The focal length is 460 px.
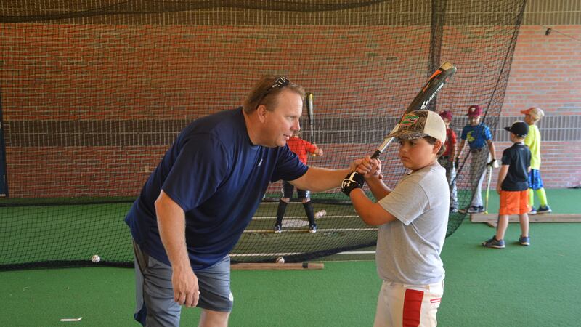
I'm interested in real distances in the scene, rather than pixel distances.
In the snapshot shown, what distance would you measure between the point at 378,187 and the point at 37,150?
8.00 m

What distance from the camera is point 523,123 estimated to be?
5.47 m

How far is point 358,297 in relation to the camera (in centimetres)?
411

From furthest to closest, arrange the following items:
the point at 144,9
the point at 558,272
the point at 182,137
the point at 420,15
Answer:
the point at 420,15 → the point at 144,9 → the point at 558,272 → the point at 182,137

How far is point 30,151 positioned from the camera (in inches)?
341

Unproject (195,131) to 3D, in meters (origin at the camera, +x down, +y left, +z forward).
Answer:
(-0.14, 0.42, 2.04)

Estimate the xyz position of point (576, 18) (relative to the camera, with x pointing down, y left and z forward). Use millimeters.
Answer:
(-2899, -5717, 9195)

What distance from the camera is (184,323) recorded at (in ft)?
12.0

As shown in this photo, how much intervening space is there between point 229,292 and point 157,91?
6677mm

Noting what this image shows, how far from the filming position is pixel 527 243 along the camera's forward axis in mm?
5617

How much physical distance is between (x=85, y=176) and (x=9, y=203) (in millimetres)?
1491

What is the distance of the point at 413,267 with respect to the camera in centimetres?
226

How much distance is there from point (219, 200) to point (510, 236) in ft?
16.6

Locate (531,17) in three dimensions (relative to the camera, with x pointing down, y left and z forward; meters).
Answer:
(-2.90, -4.79, 9.14)

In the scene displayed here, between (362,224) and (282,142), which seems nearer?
(282,142)

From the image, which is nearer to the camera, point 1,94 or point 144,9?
point 144,9

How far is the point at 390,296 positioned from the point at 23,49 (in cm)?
824

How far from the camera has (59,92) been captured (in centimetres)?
839

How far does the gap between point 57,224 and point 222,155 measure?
18.9ft

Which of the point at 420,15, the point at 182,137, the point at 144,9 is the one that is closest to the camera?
the point at 182,137

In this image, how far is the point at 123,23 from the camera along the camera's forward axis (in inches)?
297

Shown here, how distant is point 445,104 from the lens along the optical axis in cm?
859

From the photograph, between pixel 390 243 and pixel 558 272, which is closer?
pixel 390 243
